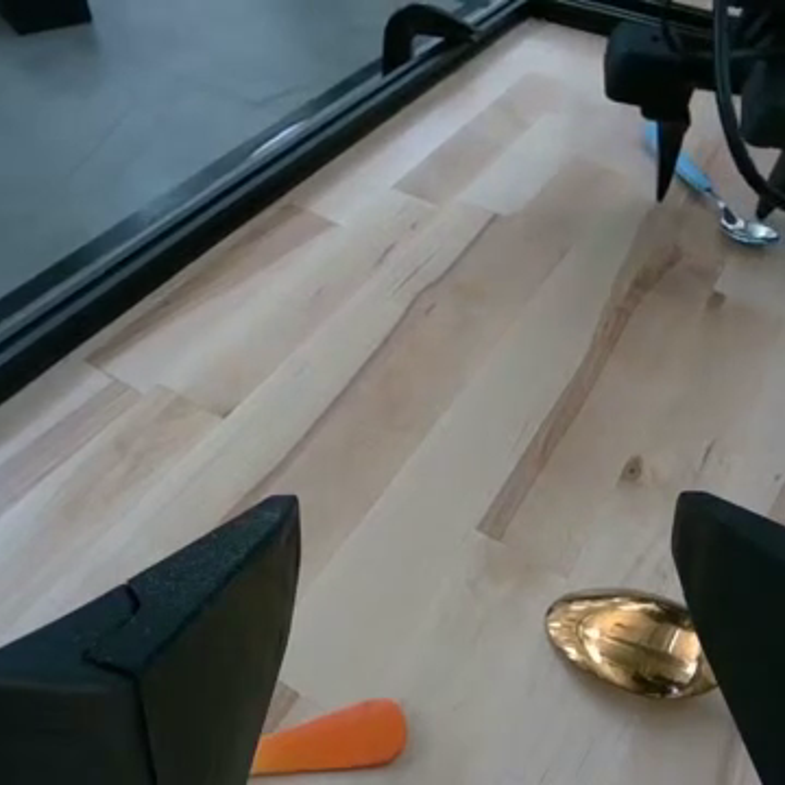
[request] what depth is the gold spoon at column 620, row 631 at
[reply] 27.2 centimeters
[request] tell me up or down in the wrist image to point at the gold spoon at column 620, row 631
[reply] down
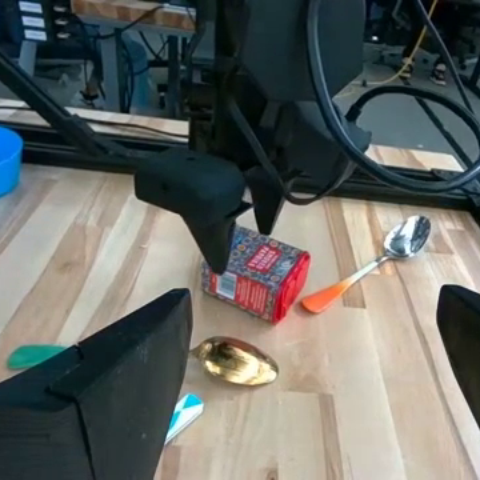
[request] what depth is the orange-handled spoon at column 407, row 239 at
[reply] 48.5 centimeters
